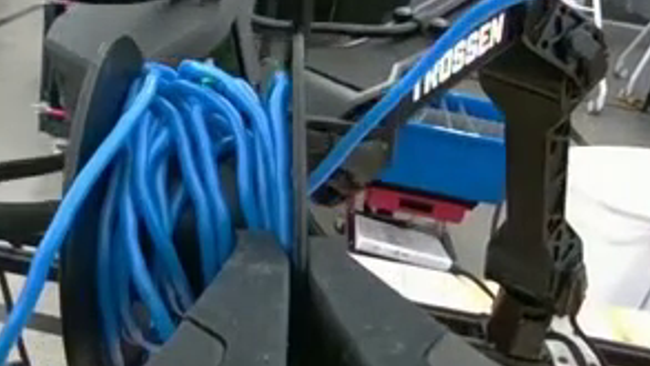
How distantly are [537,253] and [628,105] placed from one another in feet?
14.568

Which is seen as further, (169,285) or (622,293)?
(622,293)

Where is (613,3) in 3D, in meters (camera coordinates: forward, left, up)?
(4.938, -1.873, 1.188)

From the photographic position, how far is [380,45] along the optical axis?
40.9cm

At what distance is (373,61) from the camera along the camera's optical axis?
392 millimetres

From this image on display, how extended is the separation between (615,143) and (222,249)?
4255 mm

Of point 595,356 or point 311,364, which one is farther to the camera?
point 595,356

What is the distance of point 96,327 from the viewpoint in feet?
0.376

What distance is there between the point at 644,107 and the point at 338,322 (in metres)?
5.066

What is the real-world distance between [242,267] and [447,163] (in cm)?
211.5

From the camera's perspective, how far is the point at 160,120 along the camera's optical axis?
0.391 ft

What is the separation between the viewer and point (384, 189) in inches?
89.96

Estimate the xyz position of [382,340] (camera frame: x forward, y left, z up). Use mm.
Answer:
(72, -5, -15)

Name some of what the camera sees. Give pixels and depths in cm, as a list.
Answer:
- coil [180, 214]: 11.7 cm

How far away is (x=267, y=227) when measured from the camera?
0.365 ft

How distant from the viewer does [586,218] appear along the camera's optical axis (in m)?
1.827

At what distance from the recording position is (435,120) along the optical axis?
220.9 cm

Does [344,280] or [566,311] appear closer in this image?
[344,280]
